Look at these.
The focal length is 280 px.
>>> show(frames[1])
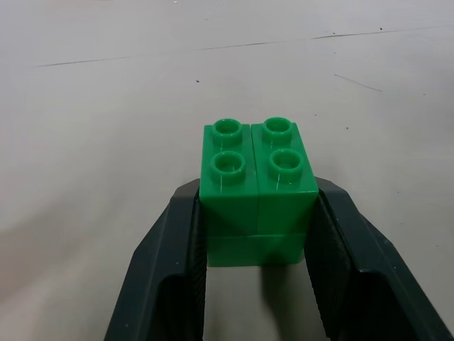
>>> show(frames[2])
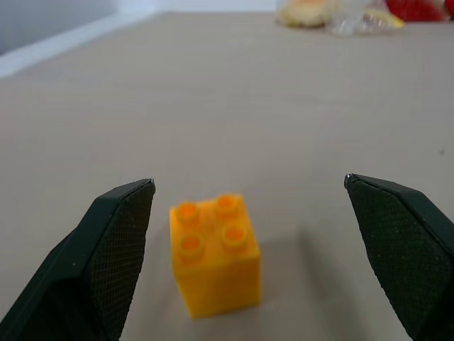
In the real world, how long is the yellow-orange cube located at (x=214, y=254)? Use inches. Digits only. 1.9
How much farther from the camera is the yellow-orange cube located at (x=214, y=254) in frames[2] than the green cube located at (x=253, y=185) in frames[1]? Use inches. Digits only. 1.1
